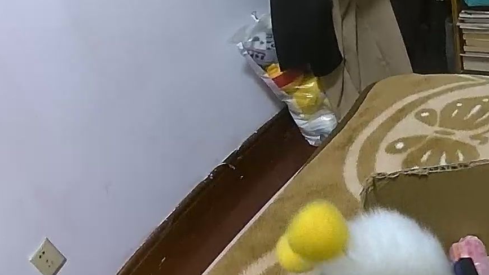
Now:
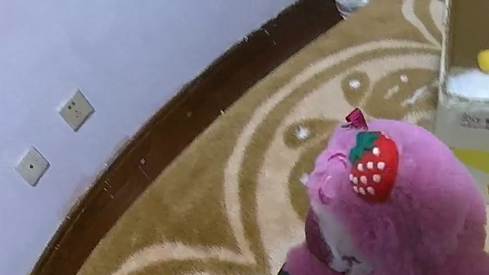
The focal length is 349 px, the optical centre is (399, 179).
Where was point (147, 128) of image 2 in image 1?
out of view
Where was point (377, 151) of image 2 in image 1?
moved
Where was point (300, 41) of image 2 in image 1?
[268, 171]
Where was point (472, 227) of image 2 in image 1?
moved
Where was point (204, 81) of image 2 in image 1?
[174, 224]
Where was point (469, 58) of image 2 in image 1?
hidden
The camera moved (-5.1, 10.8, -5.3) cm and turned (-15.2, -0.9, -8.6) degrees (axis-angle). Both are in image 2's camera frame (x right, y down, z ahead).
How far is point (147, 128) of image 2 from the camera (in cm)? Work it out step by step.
Match in image 1: out of view, so can't triangulate
Depth ≈ 85.0 cm
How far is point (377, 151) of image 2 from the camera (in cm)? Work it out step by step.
Match in image 1: it moved, so can't triangulate
Depth ≈ 8.8 cm
